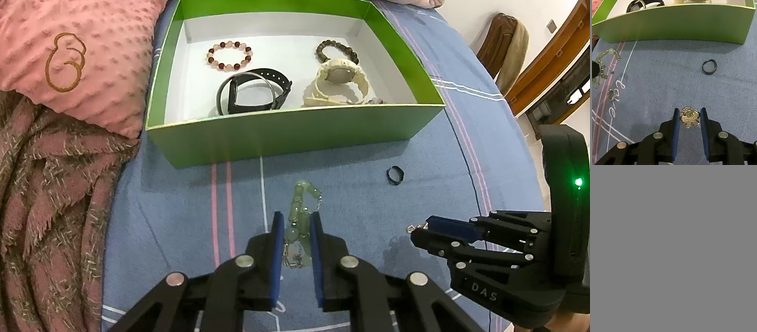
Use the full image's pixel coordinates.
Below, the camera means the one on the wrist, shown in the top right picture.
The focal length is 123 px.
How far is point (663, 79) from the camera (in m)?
0.176
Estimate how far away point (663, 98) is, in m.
0.168
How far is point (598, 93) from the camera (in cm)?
19.8
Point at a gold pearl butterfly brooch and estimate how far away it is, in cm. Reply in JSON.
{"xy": [690, 120], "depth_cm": 12.8}
